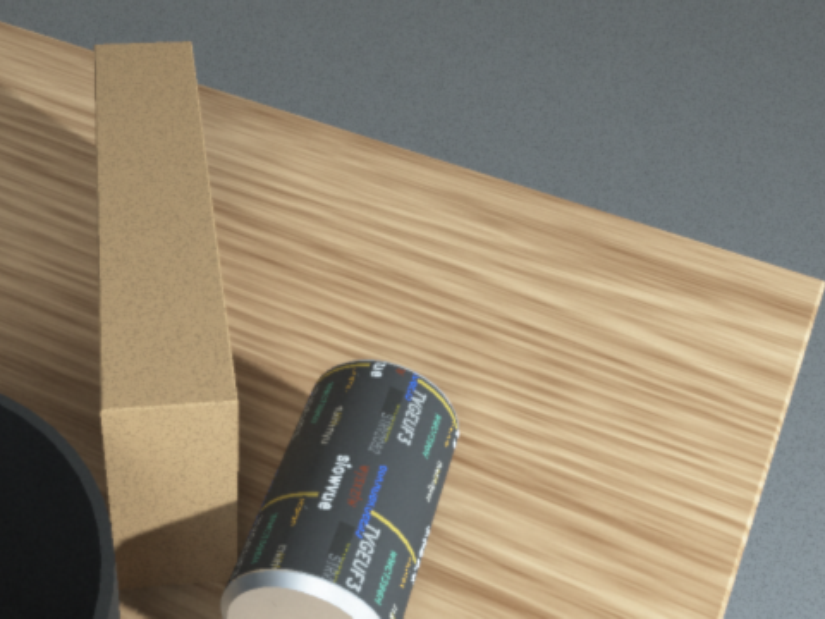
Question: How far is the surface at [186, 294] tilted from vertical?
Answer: around 90°

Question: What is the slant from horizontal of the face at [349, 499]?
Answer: around 7°

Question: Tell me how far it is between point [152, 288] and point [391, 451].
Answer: around 11 centimeters

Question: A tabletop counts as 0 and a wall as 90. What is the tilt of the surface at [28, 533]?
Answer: around 88°

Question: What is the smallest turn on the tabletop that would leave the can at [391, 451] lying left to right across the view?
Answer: around 76°

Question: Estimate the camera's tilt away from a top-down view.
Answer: around 49°

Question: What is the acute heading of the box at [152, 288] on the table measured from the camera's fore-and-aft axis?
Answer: around 16°

